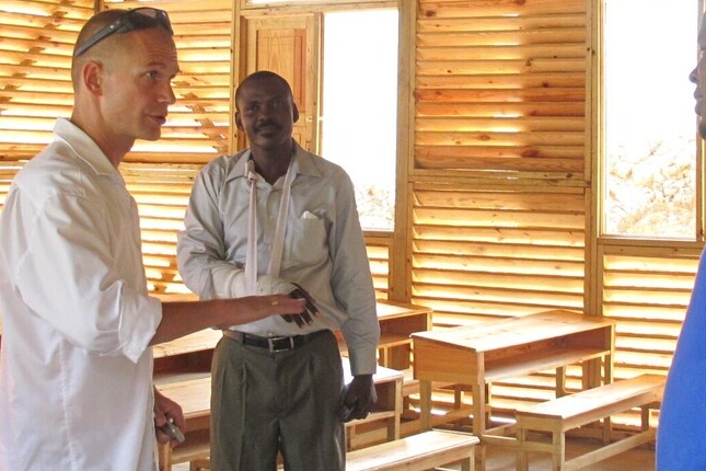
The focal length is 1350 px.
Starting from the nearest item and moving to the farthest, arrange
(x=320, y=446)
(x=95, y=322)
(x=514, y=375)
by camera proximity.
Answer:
(x=95, y=322) < (x=320, y=446) < (x=514, y=375)

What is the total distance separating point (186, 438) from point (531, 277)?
3938mm

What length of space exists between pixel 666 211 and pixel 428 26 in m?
8.90

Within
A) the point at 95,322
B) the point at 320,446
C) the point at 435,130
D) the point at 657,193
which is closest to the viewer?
the point at 95,322

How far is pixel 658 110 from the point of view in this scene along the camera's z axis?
17727 mm

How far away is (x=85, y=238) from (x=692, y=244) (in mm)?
6669

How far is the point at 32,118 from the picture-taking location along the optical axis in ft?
35.8

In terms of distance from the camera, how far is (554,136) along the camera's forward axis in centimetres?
912

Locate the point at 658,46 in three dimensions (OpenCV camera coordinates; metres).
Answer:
(4.15, -2.57, 18.23)

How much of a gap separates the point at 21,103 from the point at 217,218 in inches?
257

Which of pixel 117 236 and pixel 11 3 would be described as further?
pixel 11 3

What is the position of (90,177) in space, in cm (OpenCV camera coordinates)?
(-53, -12, 272)

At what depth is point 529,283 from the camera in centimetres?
932

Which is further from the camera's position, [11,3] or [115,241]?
[11,3]

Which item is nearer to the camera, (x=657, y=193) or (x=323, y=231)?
(x=323, y=231)

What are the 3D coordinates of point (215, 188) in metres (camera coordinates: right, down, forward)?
(-0.48, -0.16, 4.73)

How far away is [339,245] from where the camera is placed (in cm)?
463

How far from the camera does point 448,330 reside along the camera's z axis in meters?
8.41

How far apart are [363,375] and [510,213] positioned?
4.92 meters

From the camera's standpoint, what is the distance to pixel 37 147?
1084 centimetres

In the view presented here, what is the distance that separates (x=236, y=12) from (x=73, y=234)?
8007 millimetres

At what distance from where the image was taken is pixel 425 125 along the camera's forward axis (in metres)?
9.60

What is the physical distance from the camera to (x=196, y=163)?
10842 mm
